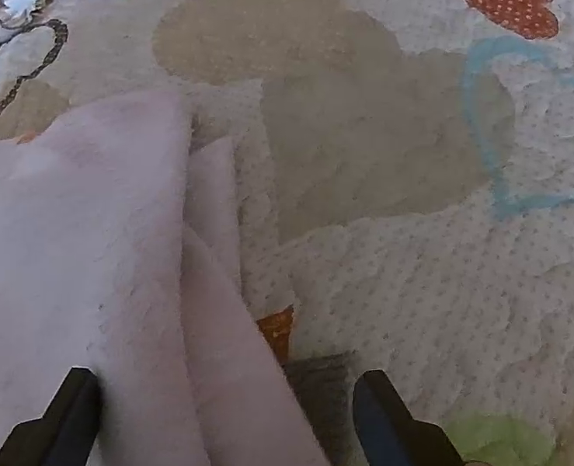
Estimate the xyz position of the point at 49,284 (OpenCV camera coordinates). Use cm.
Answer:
(-7.6, 1.6, 14.0)

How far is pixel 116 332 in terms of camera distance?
124mm

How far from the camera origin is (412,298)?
158 millimetres

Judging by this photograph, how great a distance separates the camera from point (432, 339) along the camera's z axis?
14.9 cm

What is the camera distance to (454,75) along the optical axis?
19.8 cm

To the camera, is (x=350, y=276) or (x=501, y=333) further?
(x=350, y=276)

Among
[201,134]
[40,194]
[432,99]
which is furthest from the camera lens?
[201,134]

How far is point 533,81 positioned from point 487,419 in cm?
14.4

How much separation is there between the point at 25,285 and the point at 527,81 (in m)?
0.218

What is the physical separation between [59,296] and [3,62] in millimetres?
293

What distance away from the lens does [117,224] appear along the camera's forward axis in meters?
0.149

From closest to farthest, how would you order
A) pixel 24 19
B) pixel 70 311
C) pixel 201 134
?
pixel 70 311 < pixel 201 134 < pixel 24 19

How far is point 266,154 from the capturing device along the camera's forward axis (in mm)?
205

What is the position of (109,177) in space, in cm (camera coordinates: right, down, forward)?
(-6.4, -2.1, 16.5)

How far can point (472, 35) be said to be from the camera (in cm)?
20.6

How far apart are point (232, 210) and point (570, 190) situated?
13.4cm

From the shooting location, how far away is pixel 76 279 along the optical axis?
0.453 ft

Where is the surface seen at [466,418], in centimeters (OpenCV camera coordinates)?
(5.7, 5.6, 13.2)

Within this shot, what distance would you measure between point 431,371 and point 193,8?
24.3 cm

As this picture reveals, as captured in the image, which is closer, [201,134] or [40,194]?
[40,194]

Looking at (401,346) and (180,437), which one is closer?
(180,437)

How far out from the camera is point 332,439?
0.464ft
